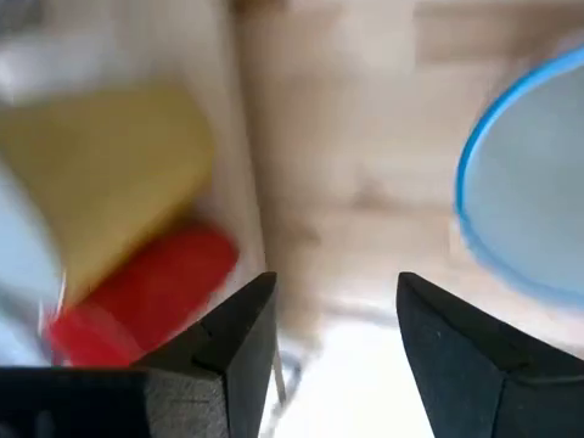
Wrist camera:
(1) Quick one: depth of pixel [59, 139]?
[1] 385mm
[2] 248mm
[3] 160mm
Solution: [3] 160mm
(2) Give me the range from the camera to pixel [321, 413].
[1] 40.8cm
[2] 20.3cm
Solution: [1] 40.8cm
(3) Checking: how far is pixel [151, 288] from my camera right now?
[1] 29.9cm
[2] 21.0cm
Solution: [2] 21.0cm
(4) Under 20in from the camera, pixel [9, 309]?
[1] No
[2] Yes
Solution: [2] Yes
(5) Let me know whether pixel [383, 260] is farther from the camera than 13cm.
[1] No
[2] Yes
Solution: [2] Yes
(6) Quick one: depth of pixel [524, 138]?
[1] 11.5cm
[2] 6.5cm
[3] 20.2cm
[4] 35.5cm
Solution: [3] 20.2cm
